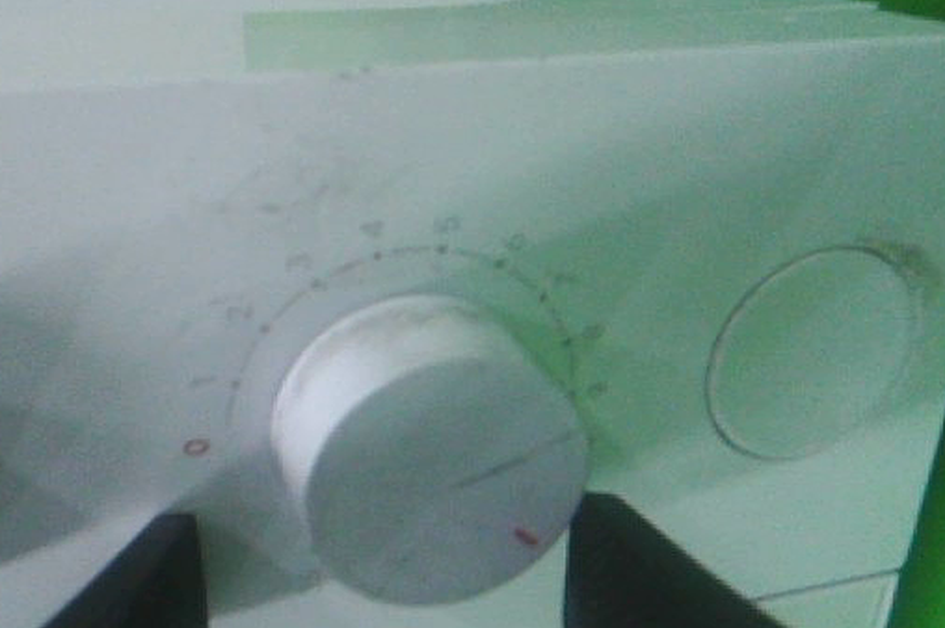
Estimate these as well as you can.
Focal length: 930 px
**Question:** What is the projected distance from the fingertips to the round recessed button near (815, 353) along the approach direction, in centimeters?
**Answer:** About 2.3 cm.

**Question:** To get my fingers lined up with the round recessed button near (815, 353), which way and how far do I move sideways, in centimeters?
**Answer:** Right: 6.6 cm.

